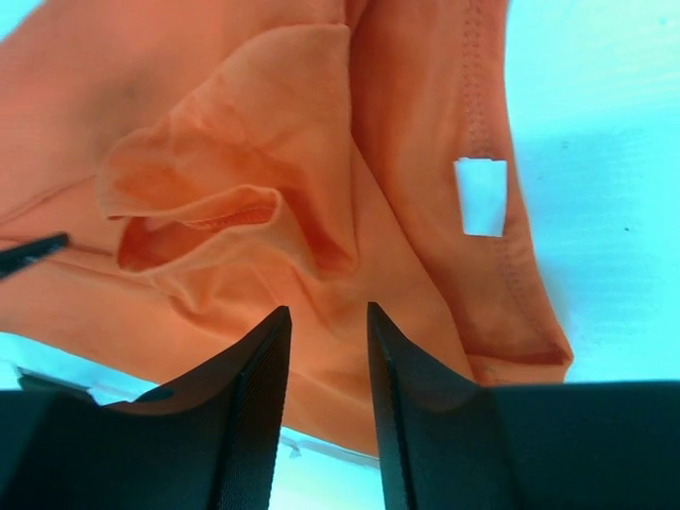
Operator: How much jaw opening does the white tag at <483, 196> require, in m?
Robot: Something like 0.015 m.
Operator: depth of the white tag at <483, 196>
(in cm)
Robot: Roughly 14.0 cm from the viewpoint.
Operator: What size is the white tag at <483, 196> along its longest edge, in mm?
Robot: It's about 26 mm long.
